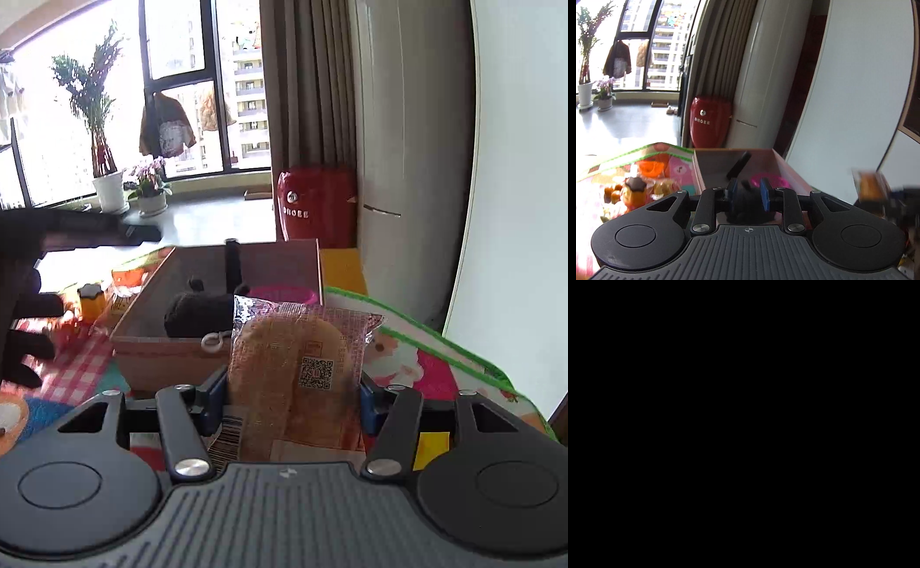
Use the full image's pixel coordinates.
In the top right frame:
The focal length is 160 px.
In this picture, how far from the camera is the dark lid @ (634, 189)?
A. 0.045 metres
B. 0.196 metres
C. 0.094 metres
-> B. 0.196 metres
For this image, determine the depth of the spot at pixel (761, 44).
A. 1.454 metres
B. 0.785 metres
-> B. 0.785 metres
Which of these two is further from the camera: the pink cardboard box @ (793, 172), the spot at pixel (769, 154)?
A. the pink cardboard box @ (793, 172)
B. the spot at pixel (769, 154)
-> B. the spot at pixel (769, 154)
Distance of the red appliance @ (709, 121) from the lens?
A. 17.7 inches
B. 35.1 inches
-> B. 35.1 inches
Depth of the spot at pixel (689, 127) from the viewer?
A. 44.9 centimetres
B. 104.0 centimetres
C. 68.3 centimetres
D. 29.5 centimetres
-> B. 104.0 centimetres
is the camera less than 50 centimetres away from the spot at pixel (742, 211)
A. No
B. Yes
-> B. Yes
